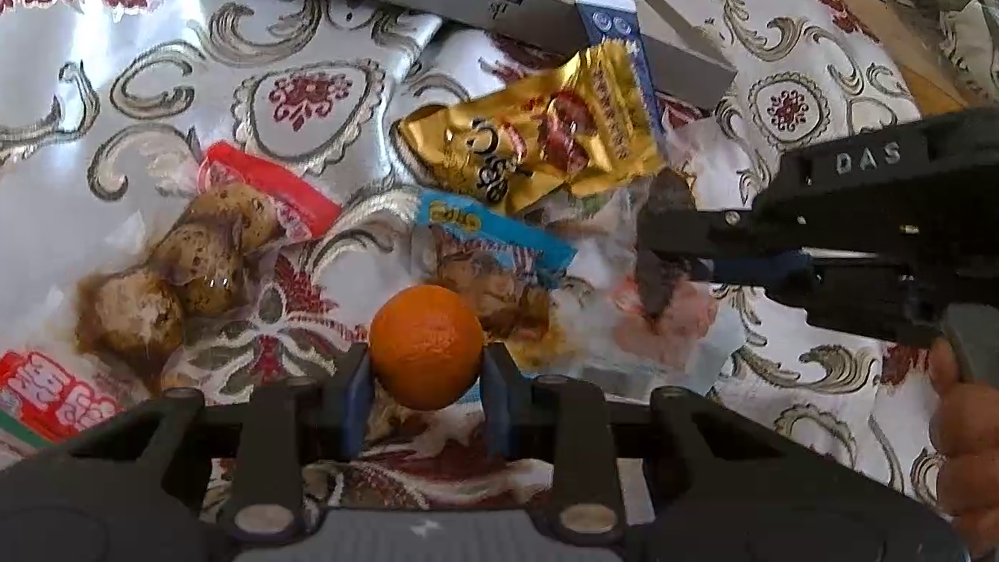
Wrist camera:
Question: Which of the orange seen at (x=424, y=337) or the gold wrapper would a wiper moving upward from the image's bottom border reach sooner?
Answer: the orange

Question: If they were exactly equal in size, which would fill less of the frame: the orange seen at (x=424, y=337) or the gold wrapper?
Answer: the gold wrapper

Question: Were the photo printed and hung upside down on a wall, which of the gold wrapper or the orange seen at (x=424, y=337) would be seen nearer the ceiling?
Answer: the orange

